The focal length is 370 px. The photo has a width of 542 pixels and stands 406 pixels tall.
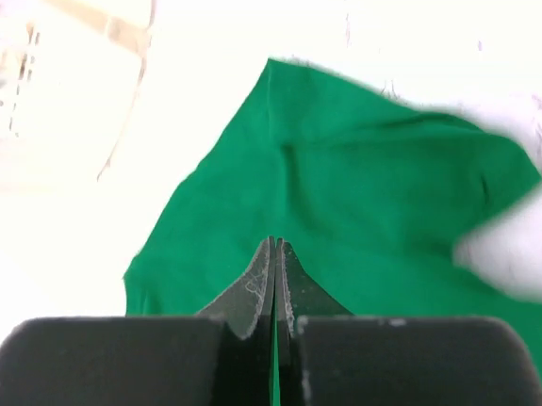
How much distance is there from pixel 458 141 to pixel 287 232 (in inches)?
4.48

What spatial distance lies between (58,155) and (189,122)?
18.4cm

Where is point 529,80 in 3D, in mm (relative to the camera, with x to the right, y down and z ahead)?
(130, -62, 179)

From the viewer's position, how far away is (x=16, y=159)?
447 mm

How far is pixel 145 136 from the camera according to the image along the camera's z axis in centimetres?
33.2

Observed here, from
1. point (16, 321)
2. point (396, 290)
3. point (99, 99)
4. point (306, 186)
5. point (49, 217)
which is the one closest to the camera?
point (396, 290)

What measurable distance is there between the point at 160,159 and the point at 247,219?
0.362 ft

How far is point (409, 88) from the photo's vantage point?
0.21m

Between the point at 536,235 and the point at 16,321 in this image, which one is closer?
the point at 536,235

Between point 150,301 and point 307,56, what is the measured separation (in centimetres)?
23.2

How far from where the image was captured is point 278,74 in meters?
0.25

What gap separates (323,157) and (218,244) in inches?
4.02

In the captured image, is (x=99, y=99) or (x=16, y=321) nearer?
(x=99, y=99)

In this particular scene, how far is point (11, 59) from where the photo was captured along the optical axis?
0.42 m

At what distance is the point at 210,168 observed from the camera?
11.09 inches

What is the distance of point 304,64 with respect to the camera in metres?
0.25

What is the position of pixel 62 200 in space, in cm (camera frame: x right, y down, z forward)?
(-22.4, -0.3, 40.0)

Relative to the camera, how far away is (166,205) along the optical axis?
303 millimetres

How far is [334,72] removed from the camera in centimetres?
23.6

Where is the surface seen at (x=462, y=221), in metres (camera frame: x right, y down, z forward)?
(0.100, 0.010, 0.190)

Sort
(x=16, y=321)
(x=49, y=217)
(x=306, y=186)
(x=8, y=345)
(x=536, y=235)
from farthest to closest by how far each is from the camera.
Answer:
1. (x=16, y=321)
2. (x=49, y=217)
3. (x=306, y=186)
4. (x=536, y=235)
5. (x=8, y=345)

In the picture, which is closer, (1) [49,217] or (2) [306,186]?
(2) [306,186]

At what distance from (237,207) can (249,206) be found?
0.01 meters
